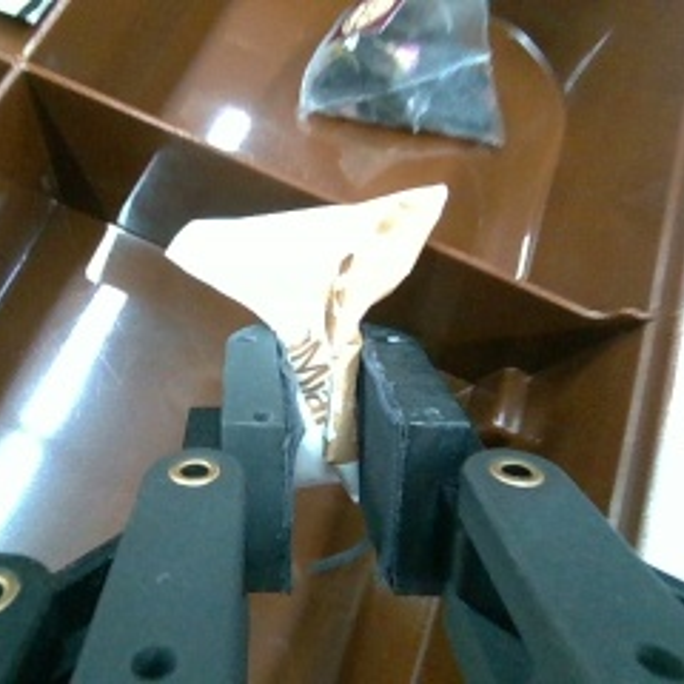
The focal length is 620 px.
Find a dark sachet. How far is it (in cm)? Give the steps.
Location: (400, 64)
Edge pixels: (303, 74), (491, 74)
Apparent size = 491 - 303 = 188 px
Physical size ≈ 5.1 cm
Distance = focal length × physical size / apparent size = 620 × 5.1 / 188 = 16.8 cm
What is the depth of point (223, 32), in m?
0.183
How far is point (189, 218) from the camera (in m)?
0.141
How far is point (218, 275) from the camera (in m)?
0.099
